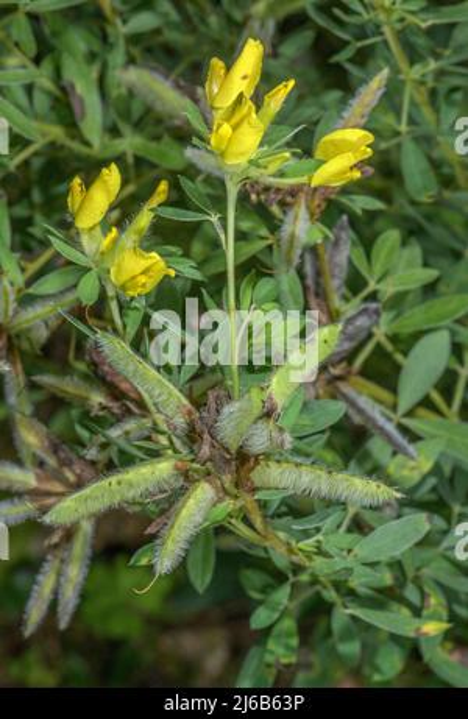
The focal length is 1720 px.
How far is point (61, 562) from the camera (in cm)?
41.4
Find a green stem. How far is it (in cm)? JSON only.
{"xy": [231, 276], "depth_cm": 34.8}
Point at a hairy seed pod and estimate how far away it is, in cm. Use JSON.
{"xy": [322, 484], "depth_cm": 35.0}
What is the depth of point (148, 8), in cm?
49.6
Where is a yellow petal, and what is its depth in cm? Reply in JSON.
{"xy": [241, 75], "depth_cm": 34.2}
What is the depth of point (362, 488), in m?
0.35
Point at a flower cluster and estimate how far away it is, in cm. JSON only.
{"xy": [111, 244], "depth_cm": 36.0}
